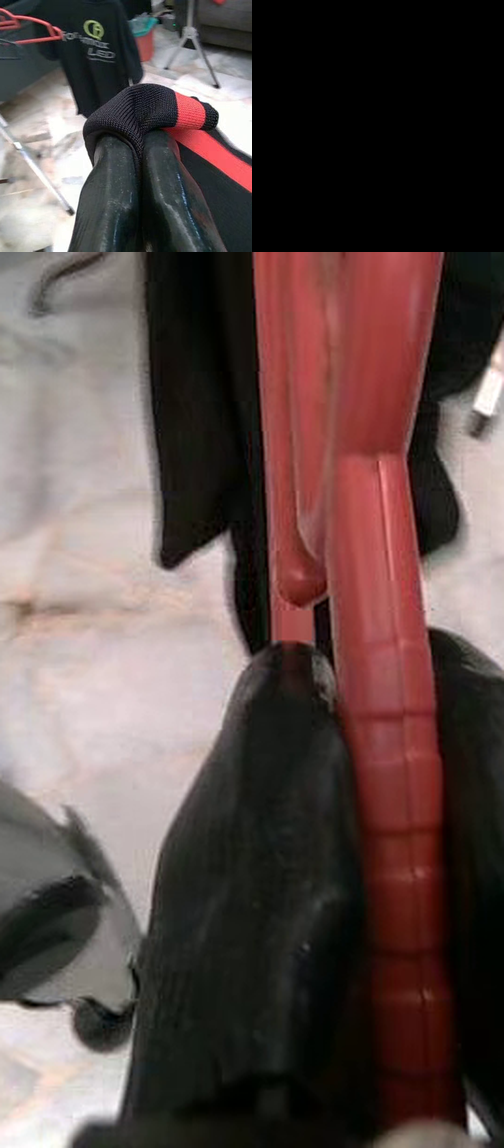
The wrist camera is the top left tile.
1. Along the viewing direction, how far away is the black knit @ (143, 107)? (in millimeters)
82 millimeters.
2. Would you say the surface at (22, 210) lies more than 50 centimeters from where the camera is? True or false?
True.
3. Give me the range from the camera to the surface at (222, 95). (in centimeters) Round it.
119 centimeters.
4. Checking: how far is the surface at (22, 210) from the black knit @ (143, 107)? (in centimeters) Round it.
108 centimeters.
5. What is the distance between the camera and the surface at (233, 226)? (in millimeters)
90 millimeters.
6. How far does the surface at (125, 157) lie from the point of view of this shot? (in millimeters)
67 millimeters.
